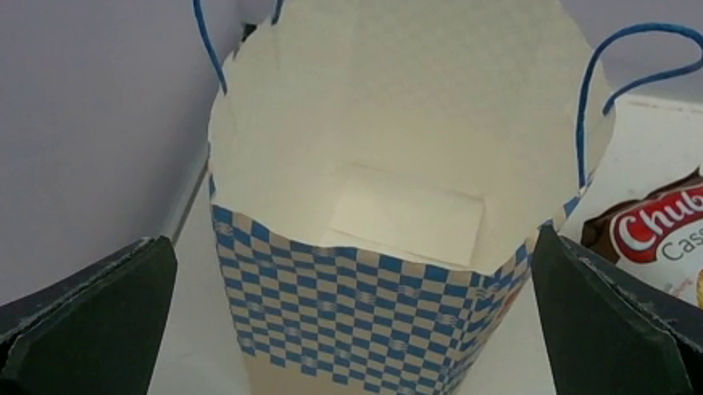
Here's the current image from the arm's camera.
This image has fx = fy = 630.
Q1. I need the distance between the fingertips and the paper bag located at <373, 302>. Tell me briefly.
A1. Close to 20.9 centimeters.

